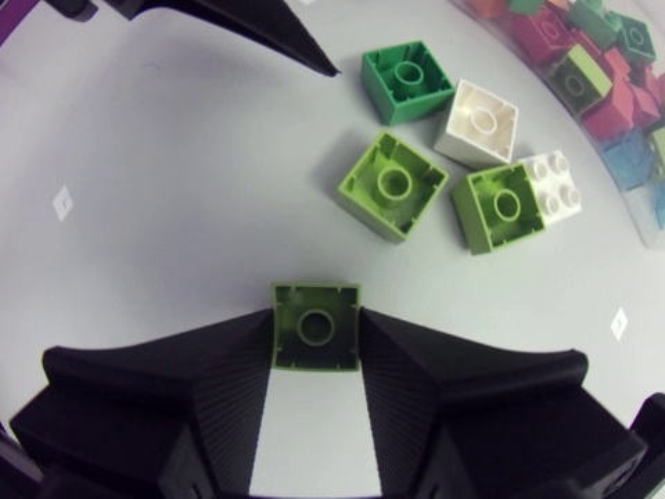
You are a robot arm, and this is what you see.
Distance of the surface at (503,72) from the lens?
0.144 m
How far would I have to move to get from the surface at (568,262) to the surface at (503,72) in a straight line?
0.113 m
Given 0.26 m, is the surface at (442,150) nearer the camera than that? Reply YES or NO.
YES
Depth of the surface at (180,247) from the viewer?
0.134 m
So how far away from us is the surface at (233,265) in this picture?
0.133 m
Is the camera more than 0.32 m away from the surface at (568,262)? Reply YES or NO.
NO
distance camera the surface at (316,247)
0.134 m
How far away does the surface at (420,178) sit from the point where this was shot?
0.123 m
